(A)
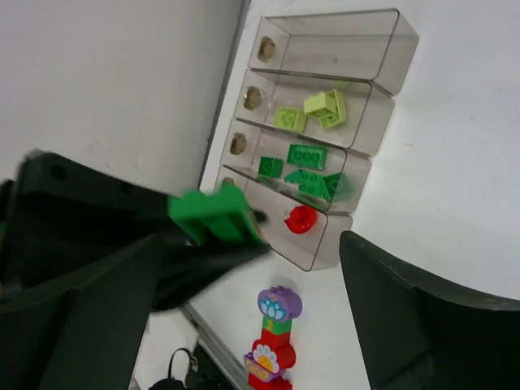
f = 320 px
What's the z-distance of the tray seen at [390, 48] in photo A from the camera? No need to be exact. 35 centimetres
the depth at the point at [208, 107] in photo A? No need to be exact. 75 centimetres
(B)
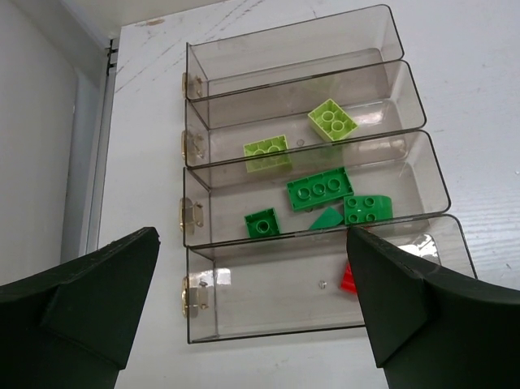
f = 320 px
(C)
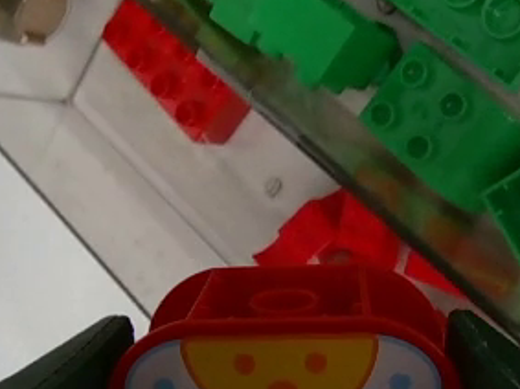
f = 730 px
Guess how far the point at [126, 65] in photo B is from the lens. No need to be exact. 46 centimetres
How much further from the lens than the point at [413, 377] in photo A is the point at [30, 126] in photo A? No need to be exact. 45 centimetres
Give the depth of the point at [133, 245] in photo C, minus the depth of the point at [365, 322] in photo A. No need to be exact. 20 centimetres
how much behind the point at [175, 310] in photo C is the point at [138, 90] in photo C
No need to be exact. 18 centimetres
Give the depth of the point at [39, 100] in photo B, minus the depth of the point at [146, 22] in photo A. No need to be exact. -15 centimetres
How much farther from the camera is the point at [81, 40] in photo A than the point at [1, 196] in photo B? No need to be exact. 18 centimetres
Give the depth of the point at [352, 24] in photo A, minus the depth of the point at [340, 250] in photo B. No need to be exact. 11 centimetres
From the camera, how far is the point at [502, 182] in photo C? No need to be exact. 20 centimetres
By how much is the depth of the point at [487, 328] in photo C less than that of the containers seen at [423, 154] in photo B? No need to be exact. 17 centimetres
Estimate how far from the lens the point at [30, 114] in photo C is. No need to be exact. 32 centimetres
